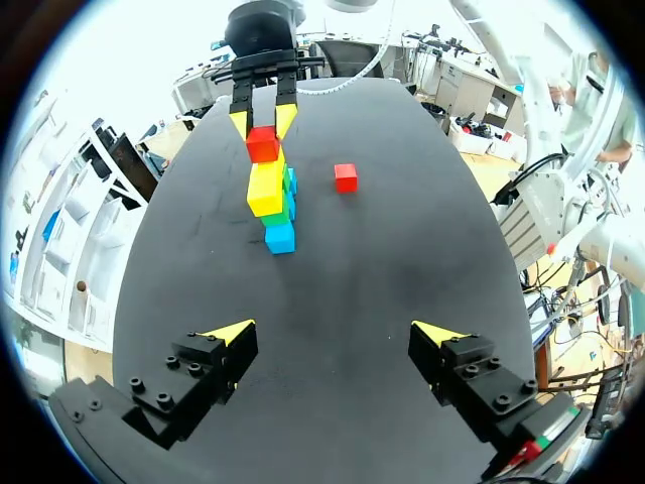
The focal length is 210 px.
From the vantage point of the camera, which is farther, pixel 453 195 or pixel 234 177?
pixel 234 177

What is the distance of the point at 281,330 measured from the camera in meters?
0.219

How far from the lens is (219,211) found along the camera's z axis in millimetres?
305

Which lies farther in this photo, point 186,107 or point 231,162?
point 186,107

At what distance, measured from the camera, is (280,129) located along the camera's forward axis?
193 millimetres

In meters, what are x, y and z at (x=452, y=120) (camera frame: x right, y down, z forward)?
(1.089, -1.146, 1.451)

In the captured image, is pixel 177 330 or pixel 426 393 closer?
pixel 426 393

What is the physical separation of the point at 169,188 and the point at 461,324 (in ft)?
1.868

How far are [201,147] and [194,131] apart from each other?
146 millimetres

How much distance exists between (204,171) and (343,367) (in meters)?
0.425

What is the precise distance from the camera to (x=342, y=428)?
0.532ft

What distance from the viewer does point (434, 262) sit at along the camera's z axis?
25.0cm

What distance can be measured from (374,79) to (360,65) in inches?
32.56

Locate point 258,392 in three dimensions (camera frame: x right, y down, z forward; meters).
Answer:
(-0.081, 0.160, 0.182)

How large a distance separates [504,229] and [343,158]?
55.9 centimetres

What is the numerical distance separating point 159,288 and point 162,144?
1215 mm

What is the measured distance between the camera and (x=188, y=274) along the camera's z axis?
25.3cm

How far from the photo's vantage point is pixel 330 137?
0.384 m

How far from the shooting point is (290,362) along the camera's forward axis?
201 millimetres

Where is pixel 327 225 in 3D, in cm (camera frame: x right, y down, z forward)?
(-0.7, -2.8, 28.3)

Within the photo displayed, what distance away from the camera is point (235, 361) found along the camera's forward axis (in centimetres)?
7.5

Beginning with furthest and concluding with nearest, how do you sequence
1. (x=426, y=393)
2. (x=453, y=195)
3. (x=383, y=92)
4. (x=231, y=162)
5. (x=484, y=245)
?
(x=383, y=92)
(x=231, y=162)
(x=453, y=195)
(x=484, y=245)
(x=426, y=393)

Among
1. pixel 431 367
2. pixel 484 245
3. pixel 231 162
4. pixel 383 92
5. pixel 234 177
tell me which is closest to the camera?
pixel 431 367
